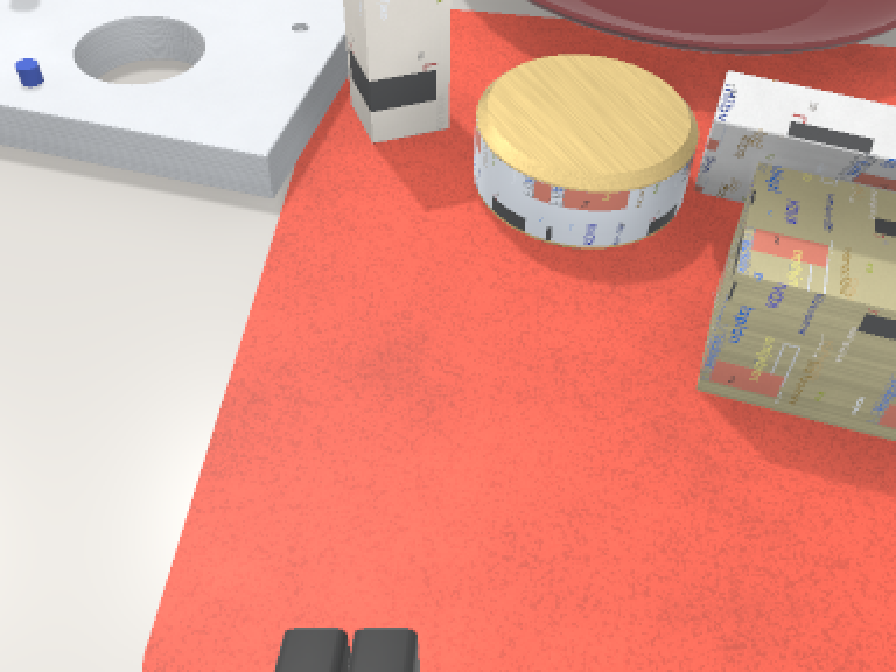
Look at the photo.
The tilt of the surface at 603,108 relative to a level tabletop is 0°.
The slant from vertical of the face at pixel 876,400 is 0°.
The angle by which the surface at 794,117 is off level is 43°.
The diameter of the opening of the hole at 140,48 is 5.2 cm.
